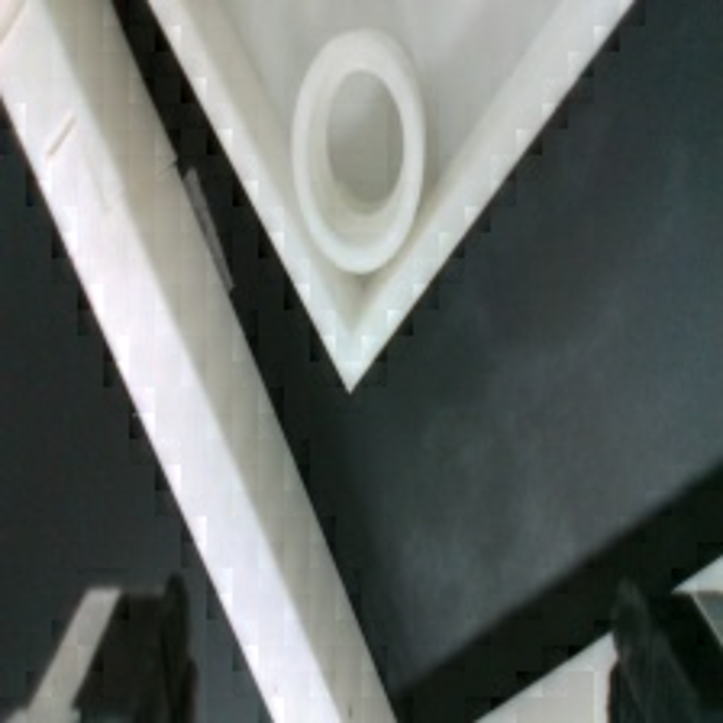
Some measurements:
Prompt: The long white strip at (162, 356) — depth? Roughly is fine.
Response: 14 centimetres

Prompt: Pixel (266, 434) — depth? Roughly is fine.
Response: 16 centimetres

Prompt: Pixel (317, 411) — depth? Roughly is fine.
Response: 17 centimetres

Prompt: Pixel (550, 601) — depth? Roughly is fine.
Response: 17 centimetres

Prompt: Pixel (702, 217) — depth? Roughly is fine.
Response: 14 centimetres

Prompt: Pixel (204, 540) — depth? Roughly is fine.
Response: 15 centimetres

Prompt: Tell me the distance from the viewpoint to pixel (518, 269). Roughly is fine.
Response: 15 centimetres

